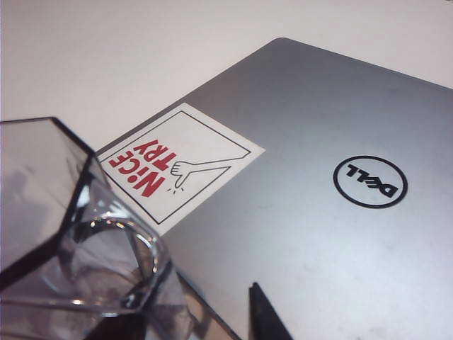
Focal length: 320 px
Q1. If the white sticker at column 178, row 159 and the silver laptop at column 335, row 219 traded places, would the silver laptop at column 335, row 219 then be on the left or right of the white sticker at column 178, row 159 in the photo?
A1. left

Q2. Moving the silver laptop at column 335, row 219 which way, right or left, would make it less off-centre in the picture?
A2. left

